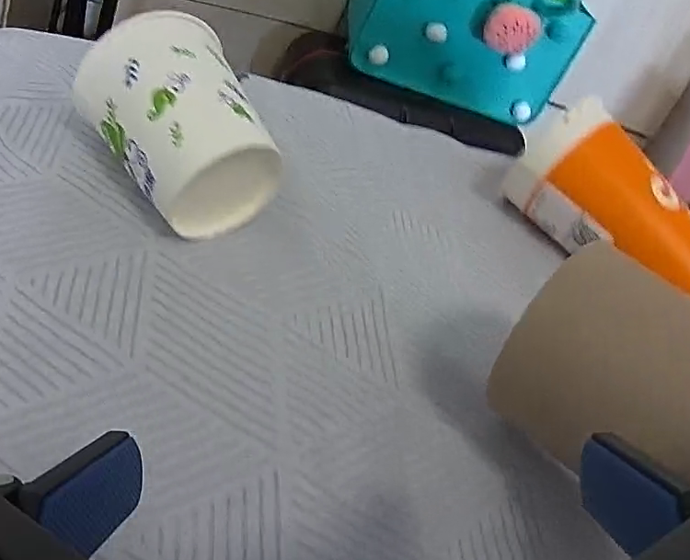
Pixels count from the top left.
Which of the spot at column 64, row 424 and the spot at column 417, row 344 is the camera farther from?
The spot at column 417, row 344
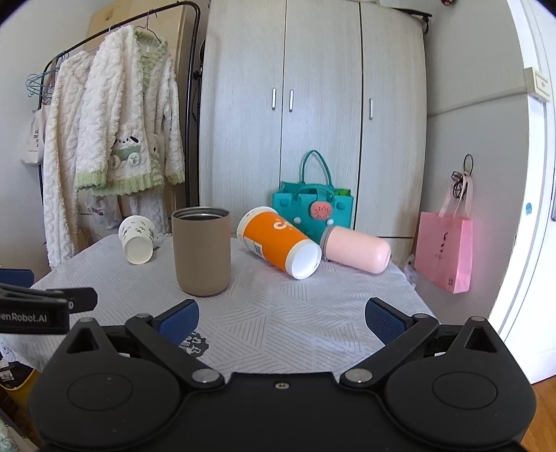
Which of the spot at column 88, row 255 and the spot at column 280, row 132 is the camera farther from?
The spot at column 280, row 132
